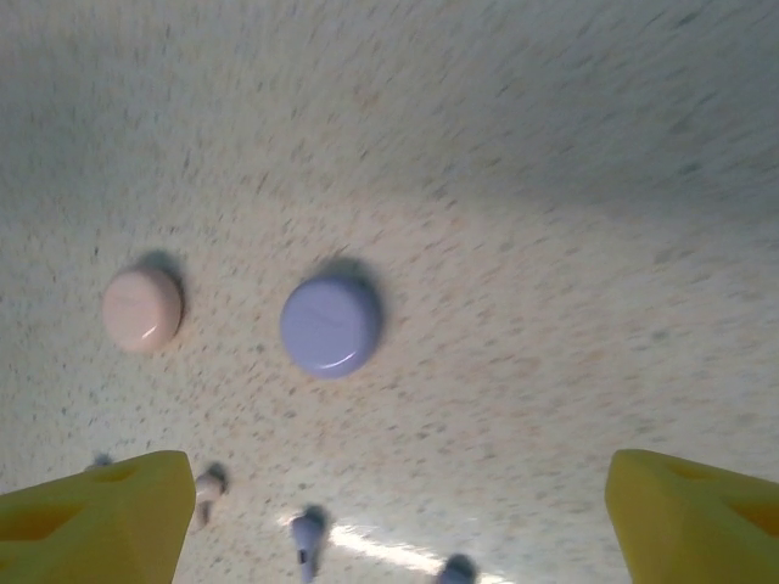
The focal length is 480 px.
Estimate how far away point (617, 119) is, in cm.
19.8
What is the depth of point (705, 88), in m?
0.188
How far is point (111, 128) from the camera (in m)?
0.298
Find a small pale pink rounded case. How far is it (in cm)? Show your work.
Location: (141, 298)
Edges: (142, 268), (142, 352)
Span in the image = 352 - 268 = 84 px
Real span ~ 4.6 cm
Distance = focal length * real span / span in the image = 480 * 4.6 / 84 = 26.3 cm
